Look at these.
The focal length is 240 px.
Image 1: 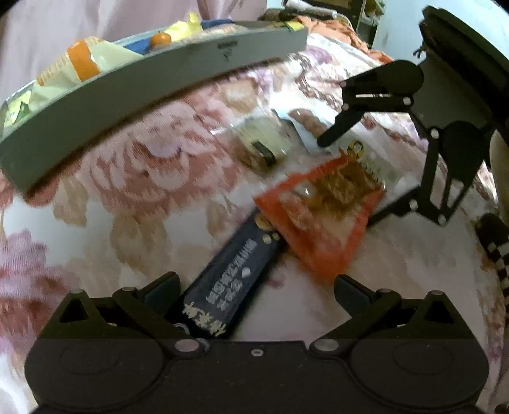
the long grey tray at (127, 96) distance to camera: 4.6 in
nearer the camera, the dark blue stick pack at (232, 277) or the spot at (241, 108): the dark blue stick pack at (232, 277)
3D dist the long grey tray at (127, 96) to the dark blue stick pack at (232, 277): 5.1 in
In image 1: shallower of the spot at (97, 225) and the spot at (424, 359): the spot at (424, 359)
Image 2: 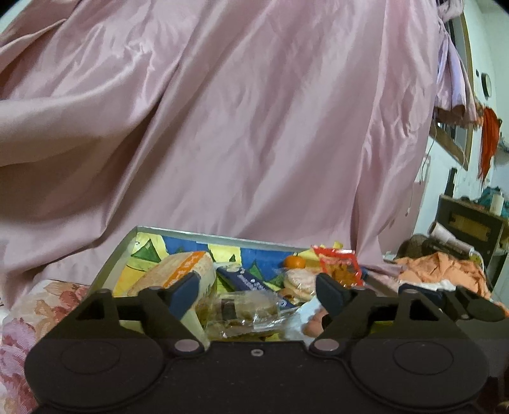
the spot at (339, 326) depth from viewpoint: 2.7 in
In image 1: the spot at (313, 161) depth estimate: 9.1 in
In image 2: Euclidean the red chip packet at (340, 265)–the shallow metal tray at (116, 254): 12.0 in
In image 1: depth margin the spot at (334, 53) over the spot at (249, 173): 11.8 in
